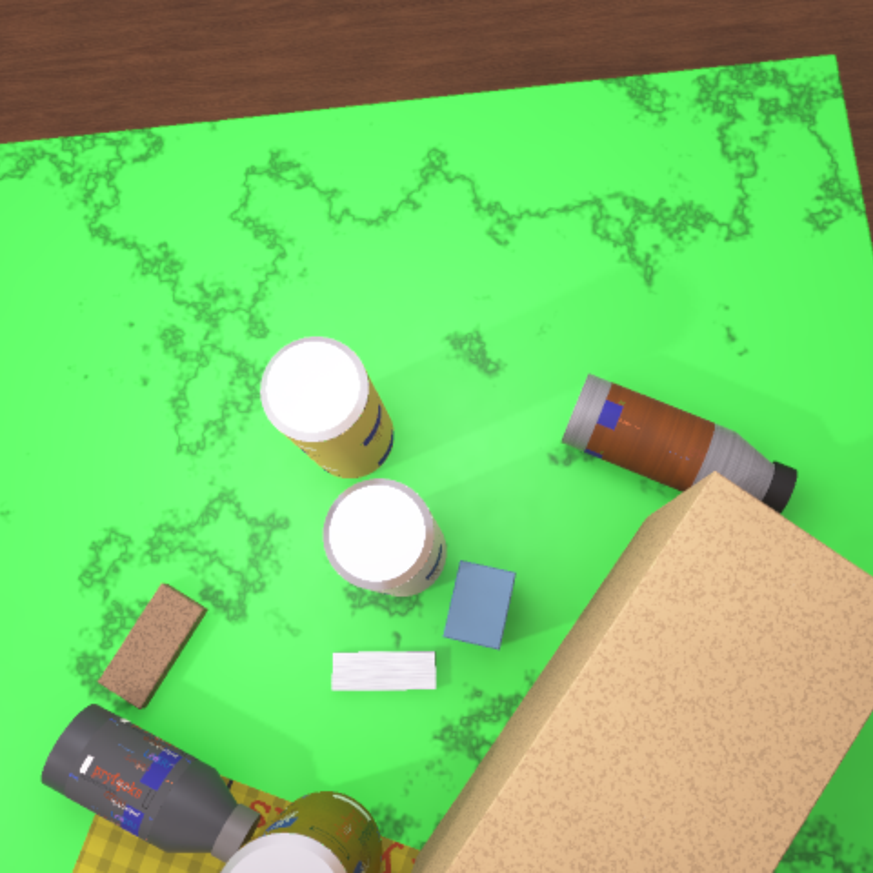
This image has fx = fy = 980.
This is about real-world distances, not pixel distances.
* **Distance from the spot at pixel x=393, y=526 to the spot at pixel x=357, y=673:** 151 mm
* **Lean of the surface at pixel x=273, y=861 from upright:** 90°
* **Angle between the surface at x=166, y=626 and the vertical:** 90°
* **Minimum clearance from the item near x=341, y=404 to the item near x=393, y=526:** 25 mm
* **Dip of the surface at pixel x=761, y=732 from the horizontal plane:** 0°
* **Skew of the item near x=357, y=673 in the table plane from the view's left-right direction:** 0°
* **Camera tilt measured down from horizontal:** 79°
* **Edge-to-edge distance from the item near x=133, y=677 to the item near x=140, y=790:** 9 mm
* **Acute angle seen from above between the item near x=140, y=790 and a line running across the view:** 27°
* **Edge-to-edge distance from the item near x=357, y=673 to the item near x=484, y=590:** 13 mm
